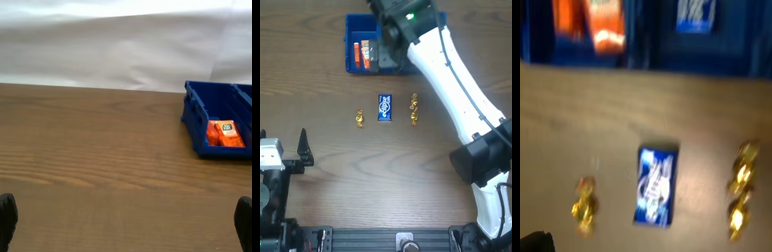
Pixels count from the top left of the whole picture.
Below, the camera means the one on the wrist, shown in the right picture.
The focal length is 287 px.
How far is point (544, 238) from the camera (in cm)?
9.2
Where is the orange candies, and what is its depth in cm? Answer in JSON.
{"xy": [591, 13], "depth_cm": 24.0}
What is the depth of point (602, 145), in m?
0.294
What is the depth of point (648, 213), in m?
0.279
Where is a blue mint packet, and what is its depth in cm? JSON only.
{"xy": [695, 9], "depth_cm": 24.7}
